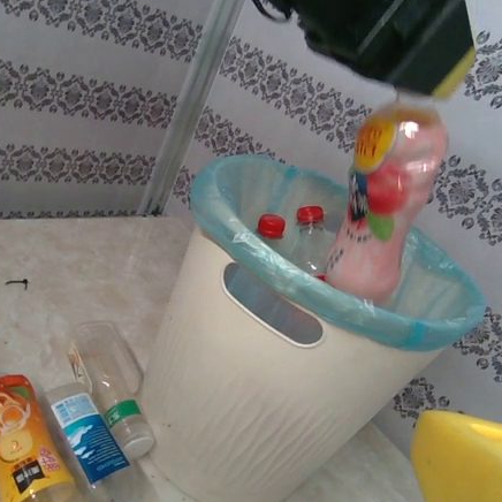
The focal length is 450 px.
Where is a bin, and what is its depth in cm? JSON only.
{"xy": [281, 362], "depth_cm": 35.1}
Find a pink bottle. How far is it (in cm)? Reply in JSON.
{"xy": [390, 200], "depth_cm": 33.8}
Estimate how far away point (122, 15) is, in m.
0.73
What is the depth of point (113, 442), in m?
0.43
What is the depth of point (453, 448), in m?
0.08
